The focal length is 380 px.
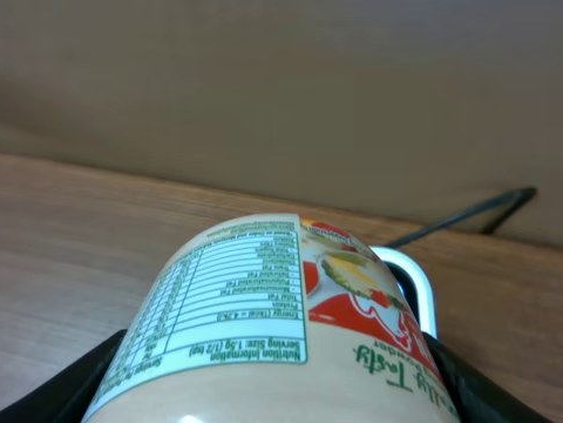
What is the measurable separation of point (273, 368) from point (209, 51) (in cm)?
21.3

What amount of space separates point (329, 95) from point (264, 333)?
0.630 feet

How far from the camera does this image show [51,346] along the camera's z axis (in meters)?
0.260

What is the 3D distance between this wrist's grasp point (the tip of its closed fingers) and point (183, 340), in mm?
36

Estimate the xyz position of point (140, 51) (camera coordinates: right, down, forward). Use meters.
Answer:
(-0.091, -0.103, 0.243)

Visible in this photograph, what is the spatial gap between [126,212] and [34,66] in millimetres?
131

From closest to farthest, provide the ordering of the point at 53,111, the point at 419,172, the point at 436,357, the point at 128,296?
1. the point at 436,357
2. the point at 419,172
3. the point at 128,296
4. the point at 53,111

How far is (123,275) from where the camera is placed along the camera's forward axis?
292 millimetres

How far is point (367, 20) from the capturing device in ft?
0.621

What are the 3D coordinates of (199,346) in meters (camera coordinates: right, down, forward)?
(-0.013, 0.022, 0.063)

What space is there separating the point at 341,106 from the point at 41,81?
0.771ft

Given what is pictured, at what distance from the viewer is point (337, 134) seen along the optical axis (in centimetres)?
25.2

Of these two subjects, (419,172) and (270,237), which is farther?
(419,172)

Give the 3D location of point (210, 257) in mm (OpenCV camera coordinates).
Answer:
(-16, 10, 85)

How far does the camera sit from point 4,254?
0.312 m

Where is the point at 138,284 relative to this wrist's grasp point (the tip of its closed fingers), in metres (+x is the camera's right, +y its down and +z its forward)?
(-0.106, 0.021, 0.192)

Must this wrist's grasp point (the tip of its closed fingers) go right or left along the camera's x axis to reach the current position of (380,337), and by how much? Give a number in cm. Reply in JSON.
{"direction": "right", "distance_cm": 2.0}

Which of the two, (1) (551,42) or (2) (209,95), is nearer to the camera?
(1) (551,42)

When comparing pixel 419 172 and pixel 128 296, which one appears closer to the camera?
pixel 419 172

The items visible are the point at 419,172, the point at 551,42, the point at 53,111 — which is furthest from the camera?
the point at 53,111

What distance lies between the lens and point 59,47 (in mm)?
259

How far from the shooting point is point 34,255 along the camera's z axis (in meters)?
0.309

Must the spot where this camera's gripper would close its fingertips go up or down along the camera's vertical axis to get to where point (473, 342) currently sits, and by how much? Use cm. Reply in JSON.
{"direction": "down", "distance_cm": 4.9}

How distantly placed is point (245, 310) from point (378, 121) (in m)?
0.194

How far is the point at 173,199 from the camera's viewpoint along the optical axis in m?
0.339

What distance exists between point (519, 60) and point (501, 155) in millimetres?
62

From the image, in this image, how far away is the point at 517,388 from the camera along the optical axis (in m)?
0.226
